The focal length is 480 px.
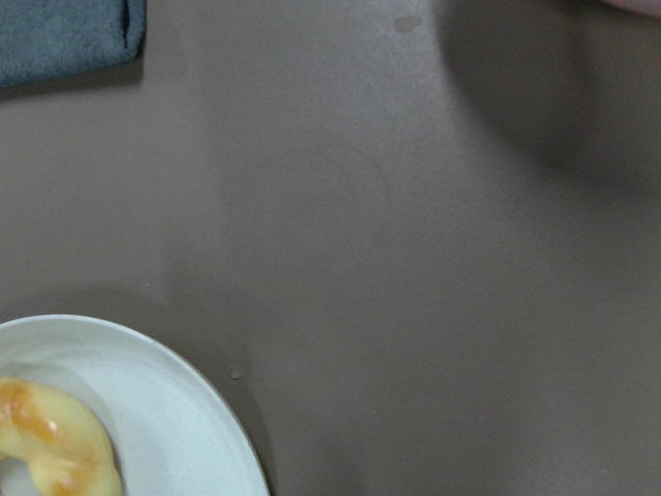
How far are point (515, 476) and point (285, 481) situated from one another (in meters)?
0.106

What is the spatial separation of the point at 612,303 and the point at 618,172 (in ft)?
0.198

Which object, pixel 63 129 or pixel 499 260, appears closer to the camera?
pixel 499 260

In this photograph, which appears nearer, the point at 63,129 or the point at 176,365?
the point at 176,365

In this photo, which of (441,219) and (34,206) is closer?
(441,219)

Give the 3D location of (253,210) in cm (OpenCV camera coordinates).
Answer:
(-4.0, -1.8, 24.1)

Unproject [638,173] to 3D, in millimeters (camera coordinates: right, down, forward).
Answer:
(141, -34, 219)

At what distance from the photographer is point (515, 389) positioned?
219 mm

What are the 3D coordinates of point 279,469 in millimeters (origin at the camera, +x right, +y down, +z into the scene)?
(-25, 107, 230)

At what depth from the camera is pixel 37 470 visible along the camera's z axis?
0.216 metres

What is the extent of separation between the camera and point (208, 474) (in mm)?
224

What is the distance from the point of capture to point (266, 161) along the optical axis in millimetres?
242

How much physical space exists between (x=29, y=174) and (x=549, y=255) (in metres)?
0.273

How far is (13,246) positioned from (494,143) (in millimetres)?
257

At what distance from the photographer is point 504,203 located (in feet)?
0.740

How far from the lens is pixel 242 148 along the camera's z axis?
0.802 ft

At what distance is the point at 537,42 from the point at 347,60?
0.300 ft

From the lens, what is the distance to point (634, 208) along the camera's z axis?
218mm

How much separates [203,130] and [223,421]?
0.144 m

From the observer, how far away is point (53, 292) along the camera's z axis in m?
0.253

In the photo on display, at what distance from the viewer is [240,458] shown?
21.8cm
